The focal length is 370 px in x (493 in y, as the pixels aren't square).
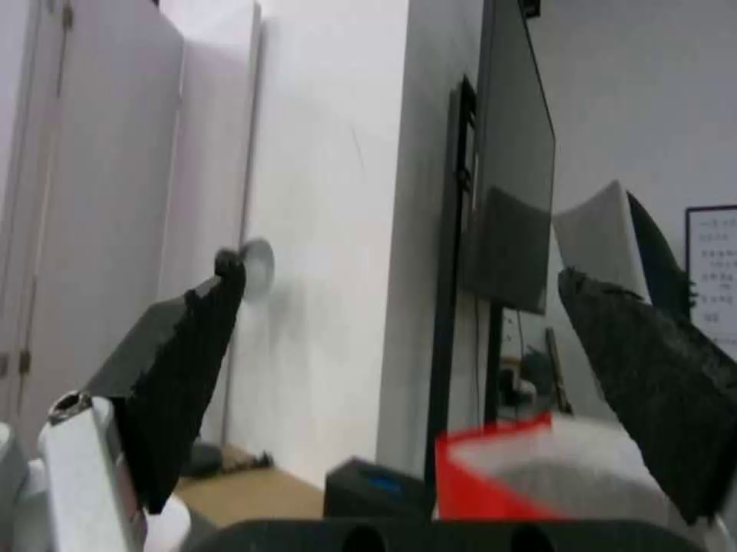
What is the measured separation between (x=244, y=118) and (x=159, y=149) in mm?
362

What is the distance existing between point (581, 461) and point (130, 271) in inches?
53.01

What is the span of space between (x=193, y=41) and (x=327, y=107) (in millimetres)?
663

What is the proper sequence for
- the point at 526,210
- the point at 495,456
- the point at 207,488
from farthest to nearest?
the point at 526,210 → the point at 207,488 → the point at 495,456

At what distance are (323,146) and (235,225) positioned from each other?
1.164 ft

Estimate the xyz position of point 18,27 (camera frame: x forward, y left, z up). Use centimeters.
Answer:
(91.8, 86.7, 46.1)

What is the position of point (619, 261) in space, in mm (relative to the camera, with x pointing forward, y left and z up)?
(1364, -921, 39)

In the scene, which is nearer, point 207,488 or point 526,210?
point 207,488

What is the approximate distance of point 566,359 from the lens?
2.475 m

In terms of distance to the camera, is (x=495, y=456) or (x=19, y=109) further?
(x=19, y=109)

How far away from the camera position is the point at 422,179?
3.205 ft

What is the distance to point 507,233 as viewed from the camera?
96.4 centimetres

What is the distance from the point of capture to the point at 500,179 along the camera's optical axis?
34.41 inches

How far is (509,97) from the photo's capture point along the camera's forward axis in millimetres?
898

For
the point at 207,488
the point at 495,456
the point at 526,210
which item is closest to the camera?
the point at 495,456

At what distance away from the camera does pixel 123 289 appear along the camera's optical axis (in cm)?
121.1

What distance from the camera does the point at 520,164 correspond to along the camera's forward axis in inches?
40.53

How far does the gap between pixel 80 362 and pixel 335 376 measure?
0.792m

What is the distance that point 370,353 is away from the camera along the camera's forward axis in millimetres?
897

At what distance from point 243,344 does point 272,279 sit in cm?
24.5

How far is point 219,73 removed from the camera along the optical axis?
1233mm

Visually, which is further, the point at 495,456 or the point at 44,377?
the point at 44,377

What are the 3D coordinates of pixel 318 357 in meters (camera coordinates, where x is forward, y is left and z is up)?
(0.981, 0.135, -0.161)
